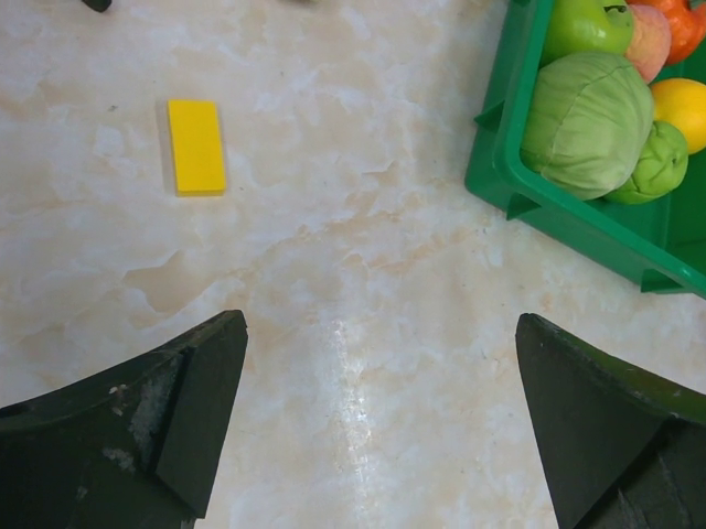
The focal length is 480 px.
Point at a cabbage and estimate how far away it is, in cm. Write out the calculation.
Location: (588, 121)
Endpoints: (530, 111), (646, 138)
Apparent size = √((646 − 530)² + (138 − 111)²) = 119 px
Physical size ≈ 7.6 cm
Distance from the camera = focal length × physical size ÷ apparent size = 480 × 7.6 ÷ 119 = 30.7 cm
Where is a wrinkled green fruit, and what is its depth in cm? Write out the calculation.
Location: (660, 170)
Endpoints: (634, 203), (681, 132)
Apparent size = √((681 − 634)² + (203 − 132)²) = 85 px
Physical size ≈ 6.1 cm
Distance from the camera = focal length × physical size ÷ apparent size = 480 × 6.1 ÷ 85 = 34.4 cm
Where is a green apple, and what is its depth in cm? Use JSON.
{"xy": [591, 22], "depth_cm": 32.5}
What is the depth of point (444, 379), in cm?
30.9
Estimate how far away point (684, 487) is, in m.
0.066
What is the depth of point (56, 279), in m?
0.224
